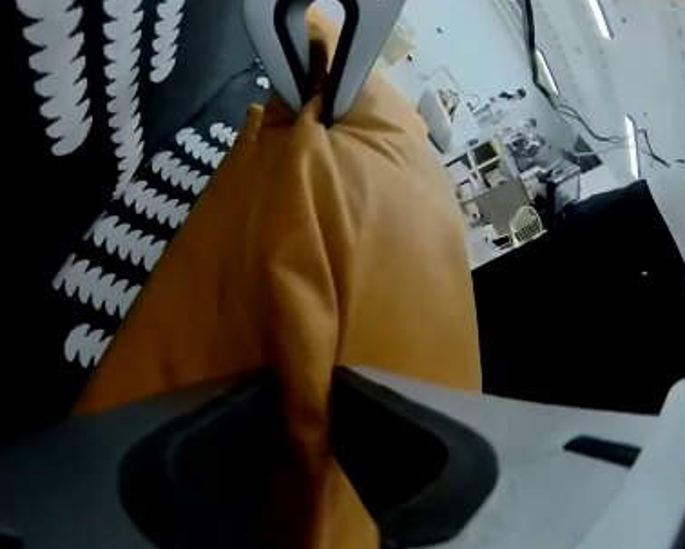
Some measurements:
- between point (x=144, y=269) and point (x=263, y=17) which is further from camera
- Point (x=144, y=269)
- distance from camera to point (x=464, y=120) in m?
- 3.55m
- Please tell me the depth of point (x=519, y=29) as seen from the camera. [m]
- 3.52m
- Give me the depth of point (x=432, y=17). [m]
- 3.77m
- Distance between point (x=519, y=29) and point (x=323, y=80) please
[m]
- 6.42m
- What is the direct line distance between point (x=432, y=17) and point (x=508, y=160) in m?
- 3.71m
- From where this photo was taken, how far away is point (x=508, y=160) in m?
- 2.63m
